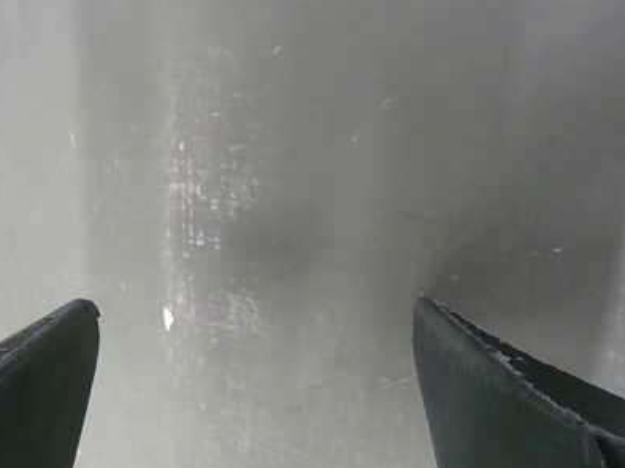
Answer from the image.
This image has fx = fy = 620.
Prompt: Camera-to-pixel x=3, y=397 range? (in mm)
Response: ~91 mm

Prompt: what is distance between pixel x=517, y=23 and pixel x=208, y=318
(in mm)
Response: ~109 mm

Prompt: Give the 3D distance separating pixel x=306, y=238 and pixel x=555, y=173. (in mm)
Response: ~60 mm

